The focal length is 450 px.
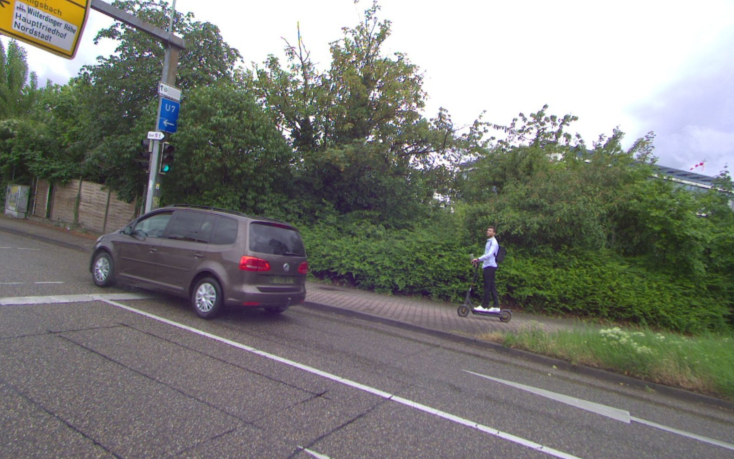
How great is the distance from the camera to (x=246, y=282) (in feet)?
20.9

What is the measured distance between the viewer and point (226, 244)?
7.94 metres

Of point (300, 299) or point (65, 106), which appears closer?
point (300, 299)

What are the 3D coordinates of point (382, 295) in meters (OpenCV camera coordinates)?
(0.42, 1.71, 12.04)

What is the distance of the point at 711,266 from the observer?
12.4 meters

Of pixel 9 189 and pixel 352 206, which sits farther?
pixel 9 189

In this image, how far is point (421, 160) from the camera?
1922cm

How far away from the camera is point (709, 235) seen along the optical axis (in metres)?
11.1

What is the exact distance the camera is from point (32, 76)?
22.0 meters

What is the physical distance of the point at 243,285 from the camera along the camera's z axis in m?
6.36

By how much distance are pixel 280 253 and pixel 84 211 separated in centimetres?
1397

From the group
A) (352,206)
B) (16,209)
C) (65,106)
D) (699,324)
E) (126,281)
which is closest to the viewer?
(126,281)

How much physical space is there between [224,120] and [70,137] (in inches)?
384

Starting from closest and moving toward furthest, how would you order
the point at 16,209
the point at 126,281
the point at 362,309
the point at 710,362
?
1. the point at 710,362
2. the point at 126,281
3. the point at 362,309
4. the point at 16,209

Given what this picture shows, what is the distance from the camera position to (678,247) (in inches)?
465

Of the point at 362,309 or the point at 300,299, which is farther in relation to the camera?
the point at 362,309

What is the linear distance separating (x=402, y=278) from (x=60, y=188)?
15.4 meters

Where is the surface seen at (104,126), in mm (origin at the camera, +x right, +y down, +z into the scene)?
(-8797, -3342, 15135)

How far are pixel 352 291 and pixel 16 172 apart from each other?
58.4ft

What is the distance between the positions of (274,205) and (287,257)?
26.5ft

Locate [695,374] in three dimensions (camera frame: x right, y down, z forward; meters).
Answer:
(4.63, 1.98, 6.31)

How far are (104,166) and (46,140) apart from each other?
5.94 m

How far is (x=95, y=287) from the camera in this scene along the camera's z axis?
8.03 m
